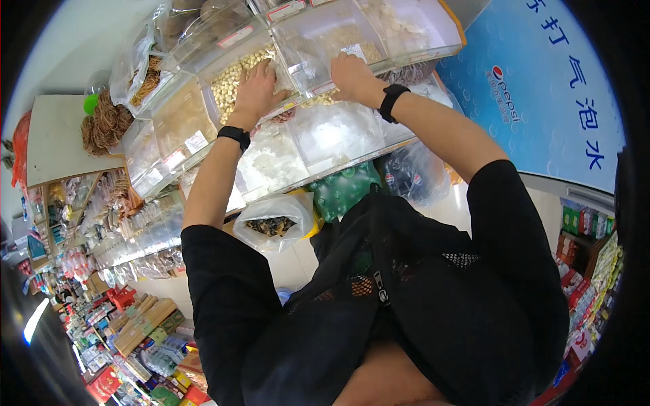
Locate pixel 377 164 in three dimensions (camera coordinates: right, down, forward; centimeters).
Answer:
(30.1, -16.1, 92.9)

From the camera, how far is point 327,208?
36.15 inches

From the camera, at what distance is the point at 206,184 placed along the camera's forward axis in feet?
0.968

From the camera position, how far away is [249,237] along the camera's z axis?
0.853 metres

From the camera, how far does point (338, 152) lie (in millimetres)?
730

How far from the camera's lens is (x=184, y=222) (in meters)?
0.279

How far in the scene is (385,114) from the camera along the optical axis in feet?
0.975

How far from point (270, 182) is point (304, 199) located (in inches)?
7.20

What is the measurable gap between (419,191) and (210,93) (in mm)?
817

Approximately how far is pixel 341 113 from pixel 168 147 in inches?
22.98

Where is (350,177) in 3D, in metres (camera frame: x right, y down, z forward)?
(0.158, -0.094, 0.873)

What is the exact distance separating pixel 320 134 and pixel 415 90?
15.02 inches

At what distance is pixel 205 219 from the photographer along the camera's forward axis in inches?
11.01

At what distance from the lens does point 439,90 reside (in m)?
0.544

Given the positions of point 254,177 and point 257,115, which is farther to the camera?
point 254,177

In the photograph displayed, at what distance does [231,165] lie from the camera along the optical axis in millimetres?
334

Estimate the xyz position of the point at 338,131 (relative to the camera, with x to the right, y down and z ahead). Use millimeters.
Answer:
(92, -245, 716)

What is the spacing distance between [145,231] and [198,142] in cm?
94.1

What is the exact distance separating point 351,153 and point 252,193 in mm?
412
